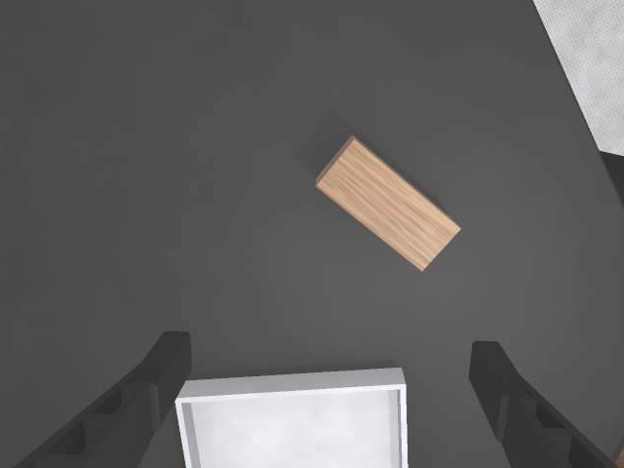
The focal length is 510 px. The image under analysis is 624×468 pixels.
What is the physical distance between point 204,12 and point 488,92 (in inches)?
7.01

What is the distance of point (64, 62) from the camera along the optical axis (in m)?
0.312

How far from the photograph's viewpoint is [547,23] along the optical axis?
115.2 cm

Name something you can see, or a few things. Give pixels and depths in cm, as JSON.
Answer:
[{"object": "block", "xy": [386, 204], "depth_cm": 29.9}]

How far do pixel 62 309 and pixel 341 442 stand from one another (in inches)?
8.66

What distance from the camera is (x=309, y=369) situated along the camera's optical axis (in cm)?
36.4

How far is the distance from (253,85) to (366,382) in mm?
210

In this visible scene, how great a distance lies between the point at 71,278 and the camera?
0.350 metres

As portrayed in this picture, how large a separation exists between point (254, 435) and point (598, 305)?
264mm

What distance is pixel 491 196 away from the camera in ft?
1.068

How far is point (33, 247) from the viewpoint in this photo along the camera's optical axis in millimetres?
345

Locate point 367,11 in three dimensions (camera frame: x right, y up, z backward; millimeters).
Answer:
(33, 132, -298)

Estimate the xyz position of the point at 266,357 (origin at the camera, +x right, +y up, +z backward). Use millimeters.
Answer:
(-32, -88, -362)

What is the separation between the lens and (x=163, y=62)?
310 mm

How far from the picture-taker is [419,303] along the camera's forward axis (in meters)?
0.348
